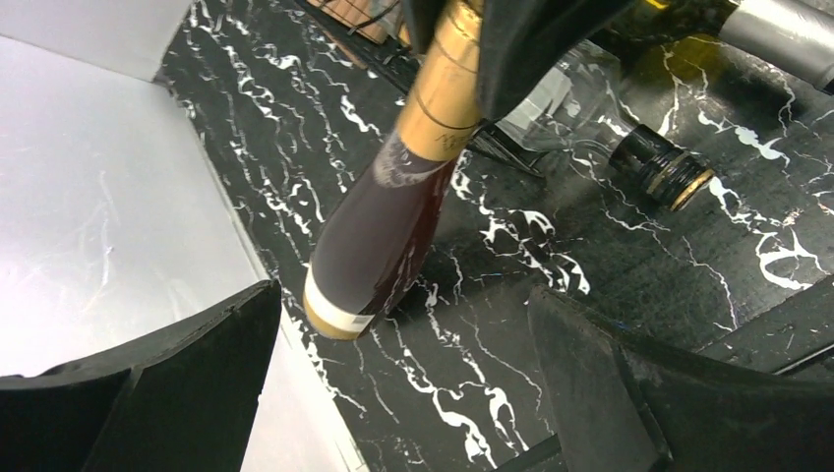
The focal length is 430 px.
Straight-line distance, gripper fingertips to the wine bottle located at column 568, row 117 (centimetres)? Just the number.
17.3
